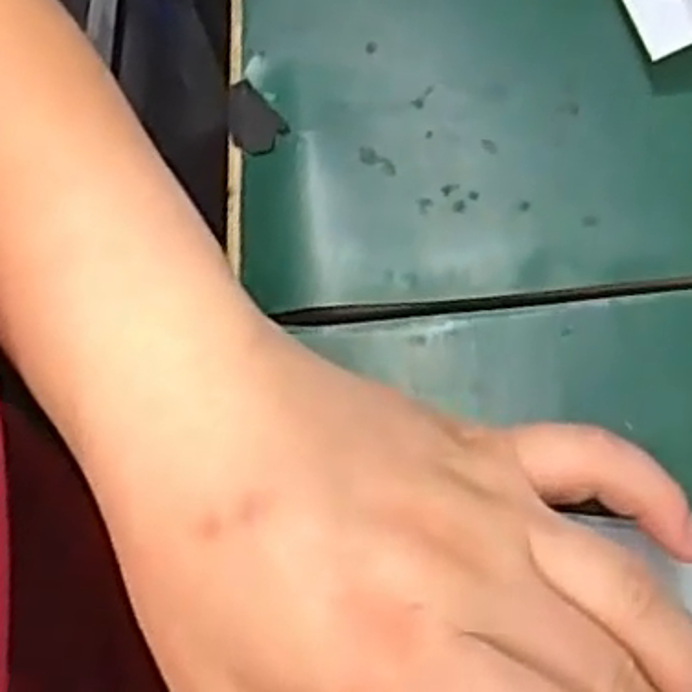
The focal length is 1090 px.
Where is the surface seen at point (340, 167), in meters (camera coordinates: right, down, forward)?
(-0.002, -0.054, 0.327)

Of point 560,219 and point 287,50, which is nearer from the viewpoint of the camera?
point 560,219

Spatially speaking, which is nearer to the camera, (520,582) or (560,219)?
(520,582)

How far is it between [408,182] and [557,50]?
0.066 meters

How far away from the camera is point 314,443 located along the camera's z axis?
0.805 feet

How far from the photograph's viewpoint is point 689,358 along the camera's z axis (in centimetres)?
29.3

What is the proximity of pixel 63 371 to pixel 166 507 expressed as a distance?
4.4cm

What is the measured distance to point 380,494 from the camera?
235 millimetres

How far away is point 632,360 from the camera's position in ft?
0.970

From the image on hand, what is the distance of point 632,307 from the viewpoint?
0.301m

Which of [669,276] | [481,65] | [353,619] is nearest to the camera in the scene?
[353,619]

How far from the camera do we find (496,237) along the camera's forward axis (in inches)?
12.36

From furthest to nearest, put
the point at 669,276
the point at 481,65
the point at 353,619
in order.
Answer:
the point at 481,65
the point at 669,276
the point at 353,619

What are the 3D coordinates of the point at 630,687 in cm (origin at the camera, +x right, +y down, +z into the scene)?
(5.9, 7.0, 23.0)

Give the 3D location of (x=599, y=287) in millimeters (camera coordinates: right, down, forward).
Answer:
(72, -16, 305)

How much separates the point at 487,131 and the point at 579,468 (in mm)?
119

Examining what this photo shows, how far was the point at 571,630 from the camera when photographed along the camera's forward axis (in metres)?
0.228

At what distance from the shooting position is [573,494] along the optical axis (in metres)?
0.256

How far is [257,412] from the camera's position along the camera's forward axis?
0.251m

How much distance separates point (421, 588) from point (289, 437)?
0.046 m

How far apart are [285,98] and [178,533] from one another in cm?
15.4

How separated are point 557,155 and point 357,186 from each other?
0.200ft

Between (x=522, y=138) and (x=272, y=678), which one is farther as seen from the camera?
(x=522, y=138)
